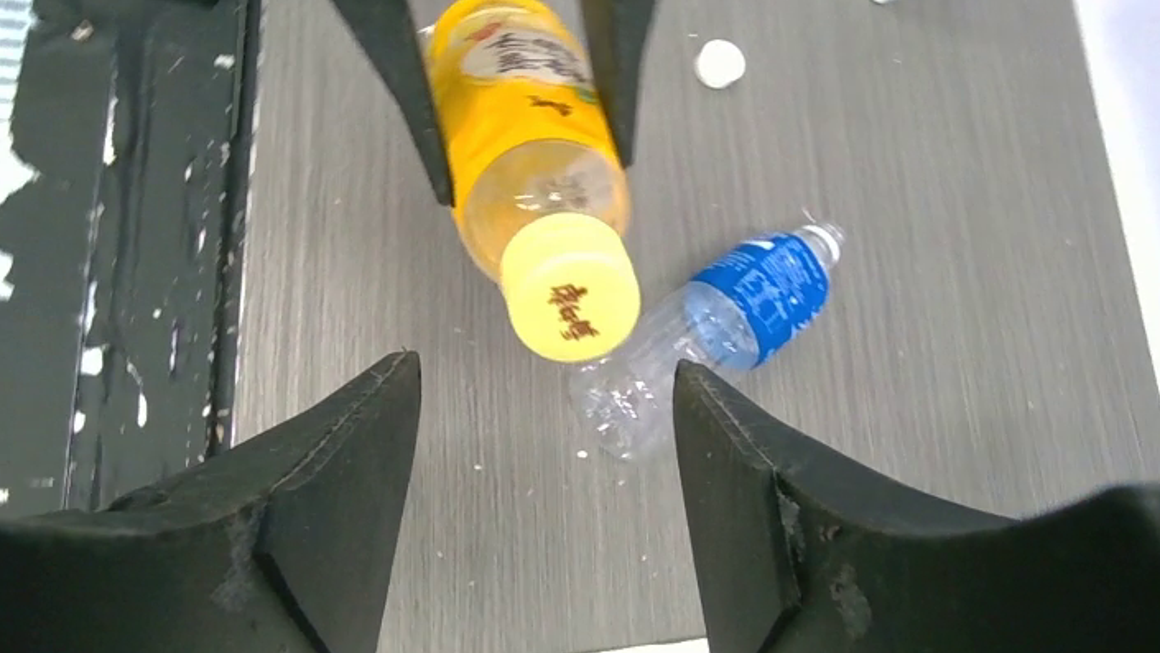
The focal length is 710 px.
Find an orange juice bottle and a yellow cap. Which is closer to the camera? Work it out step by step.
Orange juice bottle: at (515, 153), depth: about 18.7 cm
Yellow cap: at (570, 285), depth: about 15.6 cm
Depths: 15.6 < 18.7
Closer to the camera: yellow cap
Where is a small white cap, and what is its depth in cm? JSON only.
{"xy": [719, 66], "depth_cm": 50.2}
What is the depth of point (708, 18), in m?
0.52
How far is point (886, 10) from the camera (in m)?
0.58
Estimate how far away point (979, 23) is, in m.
0.62
